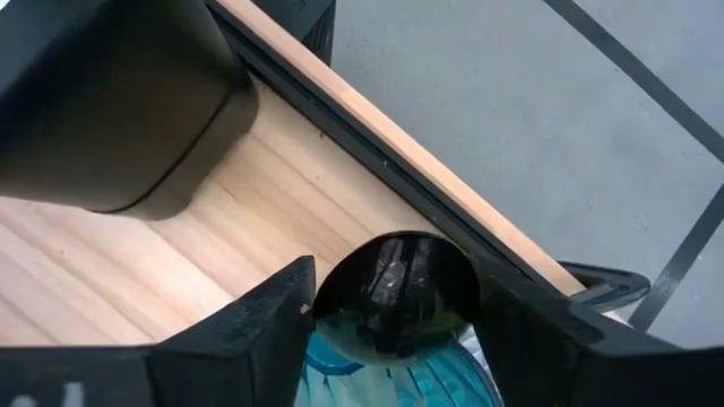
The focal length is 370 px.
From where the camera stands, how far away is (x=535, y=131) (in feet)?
3.976

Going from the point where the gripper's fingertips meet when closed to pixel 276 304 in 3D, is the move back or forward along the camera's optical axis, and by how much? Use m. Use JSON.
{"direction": "back", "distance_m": 0.037}

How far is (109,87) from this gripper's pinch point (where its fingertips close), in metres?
0.123

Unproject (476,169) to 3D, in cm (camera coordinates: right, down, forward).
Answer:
(37.9, -11.8, 117.7)

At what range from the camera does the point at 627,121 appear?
125.9 cm

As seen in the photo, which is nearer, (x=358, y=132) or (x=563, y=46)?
(x=358, y=132)

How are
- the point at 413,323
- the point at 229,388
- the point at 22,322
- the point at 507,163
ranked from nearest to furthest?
1. the point at 229,388
2. the point at 413,323
3. the point at 22,322
4. the point at 507,163

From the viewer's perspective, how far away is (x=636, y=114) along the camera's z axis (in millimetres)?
1265

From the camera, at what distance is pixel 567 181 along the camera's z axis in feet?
3.986

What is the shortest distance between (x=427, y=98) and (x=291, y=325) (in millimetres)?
1175

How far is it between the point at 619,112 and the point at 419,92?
0.718m

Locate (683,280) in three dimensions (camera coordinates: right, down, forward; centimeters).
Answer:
(112.2, 26.0, 125.0)

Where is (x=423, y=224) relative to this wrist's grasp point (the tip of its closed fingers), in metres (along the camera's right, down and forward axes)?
(0.039, -0.004, 0.174)

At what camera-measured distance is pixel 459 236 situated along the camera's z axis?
0.274 meters

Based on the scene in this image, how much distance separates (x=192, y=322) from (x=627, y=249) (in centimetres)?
141.6

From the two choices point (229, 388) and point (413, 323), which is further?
point (413, 323)

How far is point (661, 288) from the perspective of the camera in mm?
1237

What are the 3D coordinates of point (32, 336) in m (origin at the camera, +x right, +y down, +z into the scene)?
(-0.221, 0.088, 0.245)

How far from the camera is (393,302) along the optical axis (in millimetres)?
90

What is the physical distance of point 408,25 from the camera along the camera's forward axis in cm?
117.8

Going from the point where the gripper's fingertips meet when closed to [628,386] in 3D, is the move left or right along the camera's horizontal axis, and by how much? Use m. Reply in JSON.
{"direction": "right", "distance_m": 0.027}

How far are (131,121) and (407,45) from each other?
3.781 feet

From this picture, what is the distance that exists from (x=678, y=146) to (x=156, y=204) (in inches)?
64.94

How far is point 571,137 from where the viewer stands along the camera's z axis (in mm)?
1227

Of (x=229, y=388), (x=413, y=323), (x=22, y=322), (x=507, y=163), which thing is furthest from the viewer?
(x=507, y=163)

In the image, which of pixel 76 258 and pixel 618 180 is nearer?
pixel 76 258

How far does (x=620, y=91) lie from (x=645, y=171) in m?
0.292
